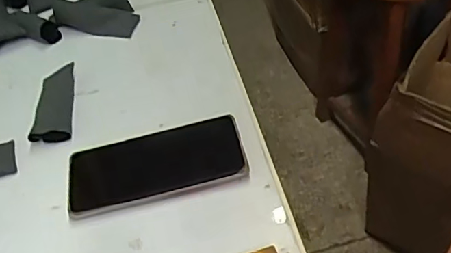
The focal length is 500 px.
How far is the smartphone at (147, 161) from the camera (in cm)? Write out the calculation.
Edges: (68, 187), (240, 143)
Physical size across the view ~ 16.5 cm
Size in the image = sqrt((240 - 68)**2 + (187 - 143)**2) = 178 px
Depth = focal length * physical size / size in the image = 500 * 16.5 / 178 = 46.3 cm
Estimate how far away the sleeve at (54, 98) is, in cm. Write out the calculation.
Edges: (64, 65), (59, 142)
Physical size across the view ~ 8.2 cm
Size in the image = sqrt((64 - 59)**2 + (142 - 65)**2) = 77 px
Depth = focal length * physical size / size in the image = 500 * 8.2 / 77 = 53.2 cm
